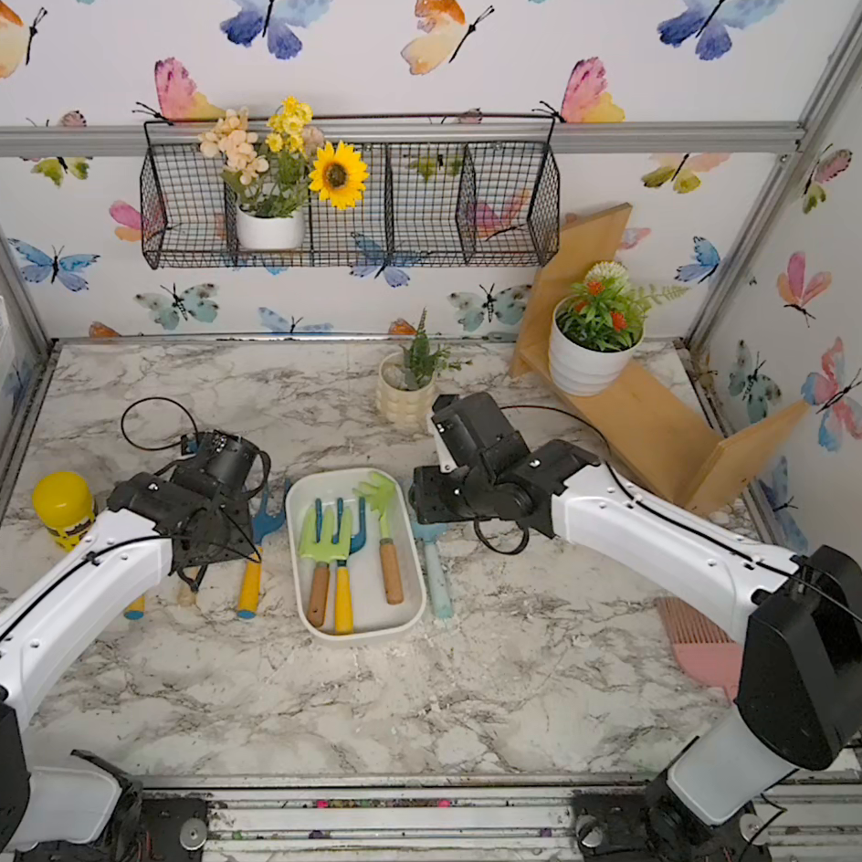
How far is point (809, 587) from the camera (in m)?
0.493
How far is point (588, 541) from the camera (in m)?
0.585
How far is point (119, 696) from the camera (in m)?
0.852
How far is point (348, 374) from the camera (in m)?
1.188
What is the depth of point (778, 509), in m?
1.053
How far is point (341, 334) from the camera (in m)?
1.285
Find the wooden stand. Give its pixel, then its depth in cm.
(649, 422), 103.7 cm
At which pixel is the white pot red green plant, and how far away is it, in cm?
(596, 326), 94.5 cm
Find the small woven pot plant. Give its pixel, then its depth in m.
(405, 380), 1.044 m
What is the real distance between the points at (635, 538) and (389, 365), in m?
0.610
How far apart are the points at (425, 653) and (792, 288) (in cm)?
76.1
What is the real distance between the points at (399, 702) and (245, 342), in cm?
68.9
